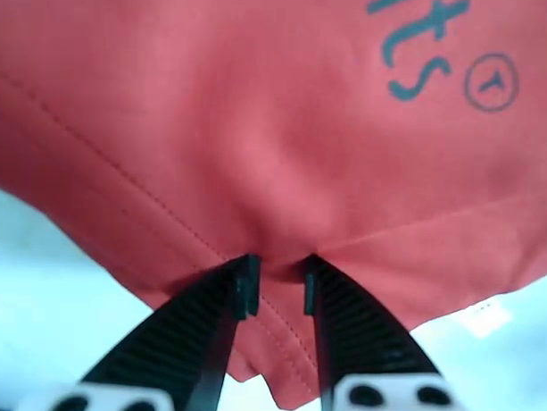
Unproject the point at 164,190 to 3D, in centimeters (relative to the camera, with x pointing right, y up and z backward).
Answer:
(-3.2, 0.4, -11.9)

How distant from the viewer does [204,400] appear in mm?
88

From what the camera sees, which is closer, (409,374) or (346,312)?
(409,374)

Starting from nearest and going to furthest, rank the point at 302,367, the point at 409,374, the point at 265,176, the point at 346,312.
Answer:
1. the point at 409,374
2. the point at 346,312
3. the point at 265,176
4. the point at 302,367

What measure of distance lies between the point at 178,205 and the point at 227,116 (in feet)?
0.10

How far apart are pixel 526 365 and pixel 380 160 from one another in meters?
0.14

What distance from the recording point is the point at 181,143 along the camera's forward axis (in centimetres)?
11.5

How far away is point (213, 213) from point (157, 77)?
0.142 ft

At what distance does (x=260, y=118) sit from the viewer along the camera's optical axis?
118 millimetres

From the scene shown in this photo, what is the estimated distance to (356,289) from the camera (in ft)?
0.36

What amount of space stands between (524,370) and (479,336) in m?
0.04

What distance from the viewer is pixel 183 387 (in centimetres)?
8.0

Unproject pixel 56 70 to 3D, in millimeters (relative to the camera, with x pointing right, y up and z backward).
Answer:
(-54, 34, -101)

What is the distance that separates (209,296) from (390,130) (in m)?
0.08

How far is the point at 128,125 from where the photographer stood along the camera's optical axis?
0.11m

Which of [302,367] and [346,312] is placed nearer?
[346,312]

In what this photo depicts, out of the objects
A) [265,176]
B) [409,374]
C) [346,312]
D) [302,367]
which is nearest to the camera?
[409,374]

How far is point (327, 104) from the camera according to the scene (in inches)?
4.80

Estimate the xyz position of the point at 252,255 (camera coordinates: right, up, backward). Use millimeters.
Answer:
(-7, -17, -132)

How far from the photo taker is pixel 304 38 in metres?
0.11

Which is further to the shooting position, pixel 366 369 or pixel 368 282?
pixel 368 282

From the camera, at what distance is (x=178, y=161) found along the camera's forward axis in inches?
4.60
